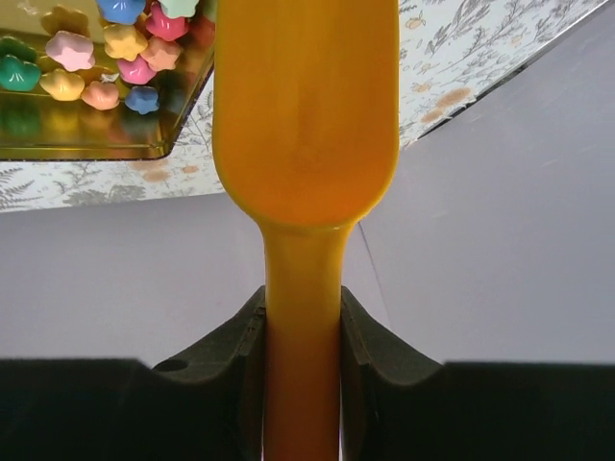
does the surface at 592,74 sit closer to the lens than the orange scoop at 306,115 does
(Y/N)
N
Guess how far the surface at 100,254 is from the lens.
49.5 centimetres
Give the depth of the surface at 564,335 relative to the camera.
45.3 centimetres
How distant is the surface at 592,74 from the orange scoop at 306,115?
44.6 centimetres
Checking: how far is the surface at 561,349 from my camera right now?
45.7 centimetres
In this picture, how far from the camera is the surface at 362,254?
71.1 centimetres
